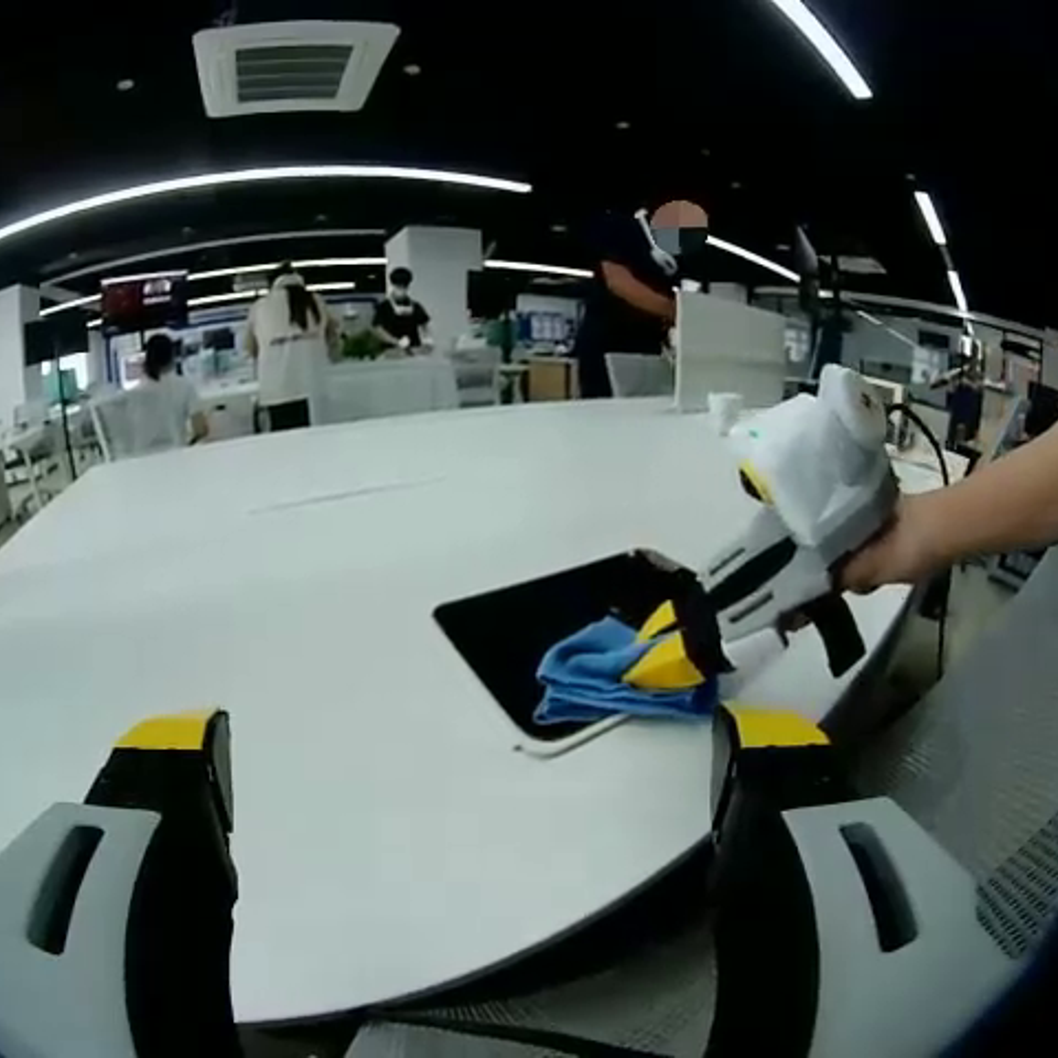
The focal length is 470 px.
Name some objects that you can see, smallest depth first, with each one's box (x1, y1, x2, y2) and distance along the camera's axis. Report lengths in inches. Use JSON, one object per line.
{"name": "black tablet", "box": [434, 551, 694, 741], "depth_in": 12.7}
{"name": "white cup", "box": [708, 392, 743, 436], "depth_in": 41.1}
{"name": "computer monitor", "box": [794, 227, 822, 320], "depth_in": 59.5}
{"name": "gray mesh chair", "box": [604, 353, 674, 399], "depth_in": 65.3}
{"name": "gray mesh chair", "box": [90, 388, 187, 461], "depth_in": 69.5}
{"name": "computer monitor", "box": [101, 271, 187, 333], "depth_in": 87.8}
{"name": "green potted plant", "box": [342, 328, 388, 361], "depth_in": 135.5}
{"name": "gray mesh chair", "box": [450, 346, 503, 408], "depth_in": 137.5}
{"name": "computer monitor", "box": [467, 269, 522, 320], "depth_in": 170.1}

